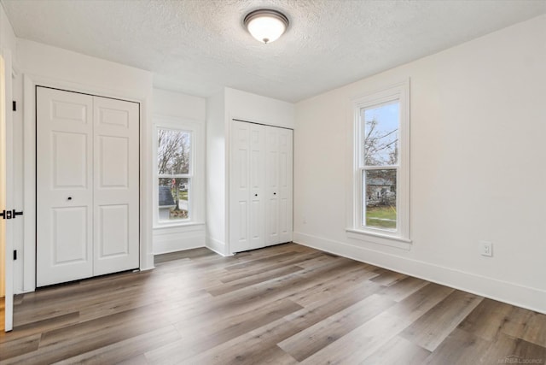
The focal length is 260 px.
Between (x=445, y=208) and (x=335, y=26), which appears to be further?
(x=445, y=208)

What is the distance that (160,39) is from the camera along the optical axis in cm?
273

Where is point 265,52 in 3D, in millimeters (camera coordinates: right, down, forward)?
(-83, -1481, 3014)

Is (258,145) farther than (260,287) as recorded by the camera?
Yes

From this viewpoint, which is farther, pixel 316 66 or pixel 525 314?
pixel 316 66

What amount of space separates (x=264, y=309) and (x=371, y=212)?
85.9 inches

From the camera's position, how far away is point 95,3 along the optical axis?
220 centimetres

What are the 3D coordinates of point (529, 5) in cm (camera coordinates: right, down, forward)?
(214, -148, 221)

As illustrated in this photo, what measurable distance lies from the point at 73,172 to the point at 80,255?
96 cm

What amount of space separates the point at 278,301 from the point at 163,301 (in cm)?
113

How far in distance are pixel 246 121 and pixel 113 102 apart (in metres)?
1.89

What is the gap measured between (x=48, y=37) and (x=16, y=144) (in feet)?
3.74

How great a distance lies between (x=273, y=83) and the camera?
396 cm

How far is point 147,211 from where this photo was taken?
348 cm

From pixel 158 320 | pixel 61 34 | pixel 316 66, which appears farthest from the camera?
pixel 316 66

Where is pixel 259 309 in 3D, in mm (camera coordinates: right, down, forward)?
(-122, 1172, 2434)

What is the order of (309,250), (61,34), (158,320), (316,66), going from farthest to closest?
(309,250) > (316,66) > (61,34) > (158,320)

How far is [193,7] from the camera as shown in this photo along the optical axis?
7.32ft

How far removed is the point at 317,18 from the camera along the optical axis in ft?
7.73

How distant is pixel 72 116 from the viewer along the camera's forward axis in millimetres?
3025

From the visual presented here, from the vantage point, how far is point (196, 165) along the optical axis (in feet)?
15.1

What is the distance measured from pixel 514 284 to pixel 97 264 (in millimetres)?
4461

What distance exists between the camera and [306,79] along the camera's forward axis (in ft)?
12.4
